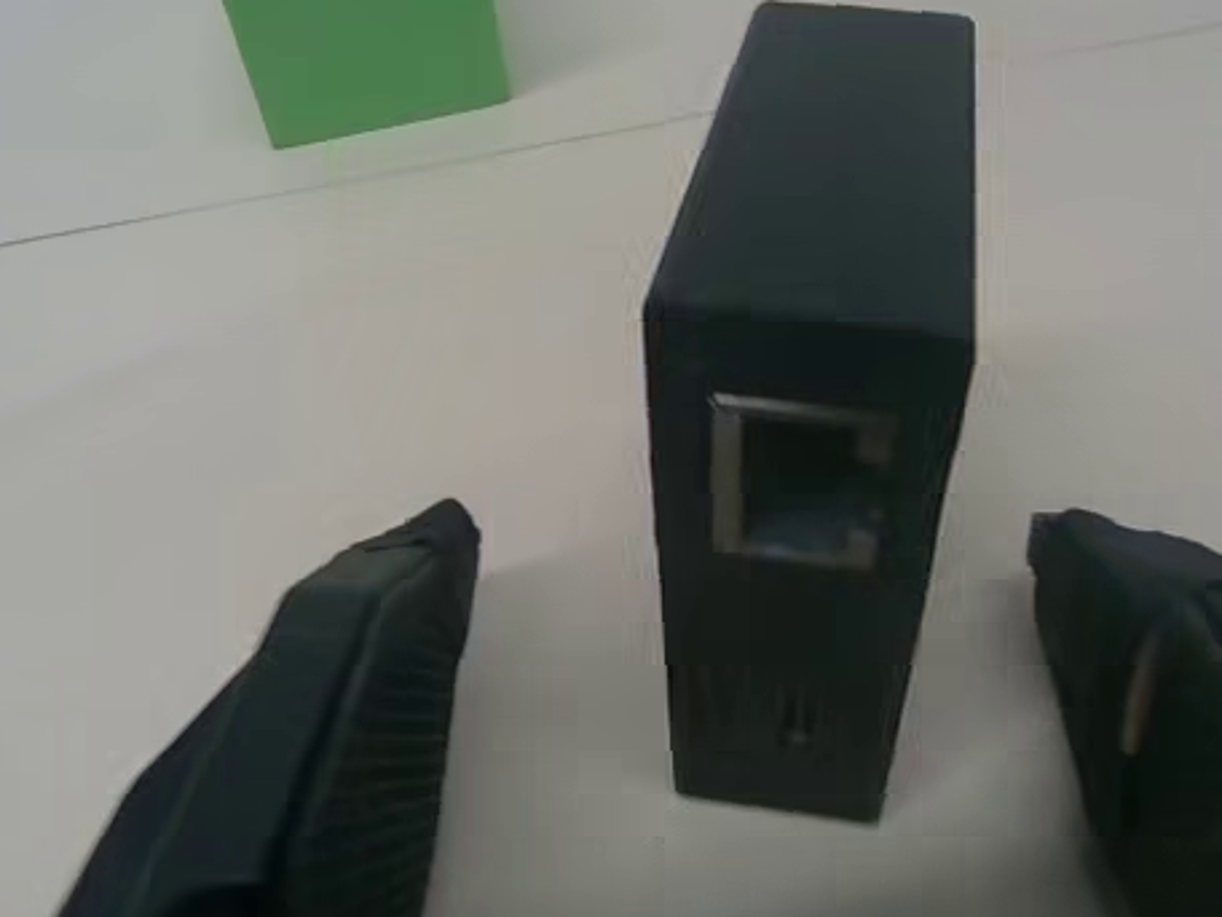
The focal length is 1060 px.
the small black box located at (813, 371) width, estimated ... 2 cm
the small black box located at (813, 371) camera distance ... 7 cm
the small black box located at (813, 371) actual length ... 8 cm
